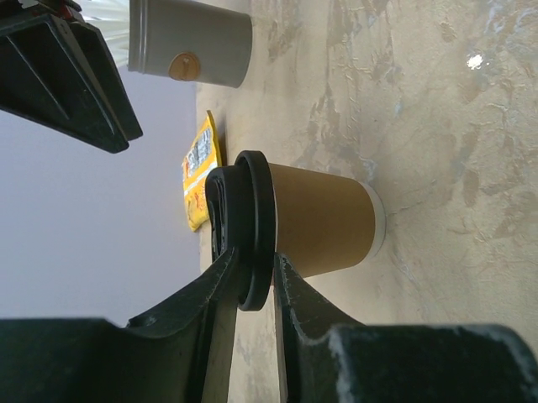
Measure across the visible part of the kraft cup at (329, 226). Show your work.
Actual size ≈ 6.2 cm
Opposite edges: (325, 174), (333, 270)
Size in the image = √((333 - 325)² + (270 - 174)²) = 96 px
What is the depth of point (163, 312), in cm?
8.0
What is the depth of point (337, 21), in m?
0.274
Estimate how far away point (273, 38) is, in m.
0.388
